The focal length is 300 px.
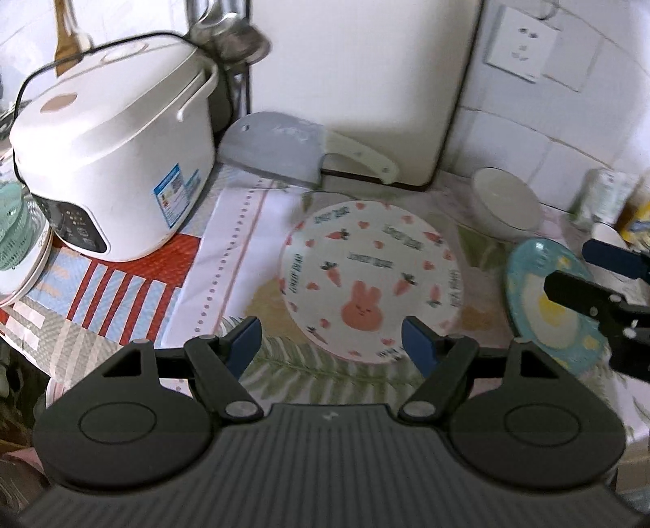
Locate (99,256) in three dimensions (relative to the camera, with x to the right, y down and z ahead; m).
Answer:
(-0.277, 0.001, 0.293)

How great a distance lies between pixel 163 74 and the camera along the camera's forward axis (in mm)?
216

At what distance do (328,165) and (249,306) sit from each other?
22.9 centimetres

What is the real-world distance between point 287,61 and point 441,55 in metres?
0.177

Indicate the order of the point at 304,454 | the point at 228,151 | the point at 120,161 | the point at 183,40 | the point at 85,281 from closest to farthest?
the point at 304,454, the point at 120,161, the point at 183,40, the point at 85,281, the point at 228,151

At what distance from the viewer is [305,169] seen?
406 millimetres

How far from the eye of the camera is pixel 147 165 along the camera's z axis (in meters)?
0.247

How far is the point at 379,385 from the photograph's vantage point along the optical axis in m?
0.285

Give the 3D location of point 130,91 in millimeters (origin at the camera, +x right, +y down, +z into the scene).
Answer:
(-175, -146, 197)

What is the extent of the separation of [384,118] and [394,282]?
0.669 ft

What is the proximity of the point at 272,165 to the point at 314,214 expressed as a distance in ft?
0.359

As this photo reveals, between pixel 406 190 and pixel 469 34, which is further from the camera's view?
pixel 406 190

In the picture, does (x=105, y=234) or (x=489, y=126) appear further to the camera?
(x=489, y=126)

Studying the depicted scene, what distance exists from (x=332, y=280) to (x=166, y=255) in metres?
0.209

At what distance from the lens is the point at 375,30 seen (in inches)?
9.88

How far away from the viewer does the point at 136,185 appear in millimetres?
248

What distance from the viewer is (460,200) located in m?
0.435

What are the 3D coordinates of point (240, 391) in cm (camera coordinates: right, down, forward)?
(-2.1, 3.4, 6.8)

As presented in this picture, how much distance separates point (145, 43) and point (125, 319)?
343mm

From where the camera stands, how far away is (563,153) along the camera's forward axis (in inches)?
12.88

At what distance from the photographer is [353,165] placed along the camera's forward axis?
0.415 m

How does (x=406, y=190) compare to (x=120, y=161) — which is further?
(x=406, y=190)

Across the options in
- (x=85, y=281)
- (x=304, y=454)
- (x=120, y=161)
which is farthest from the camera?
(x=85, y=281)
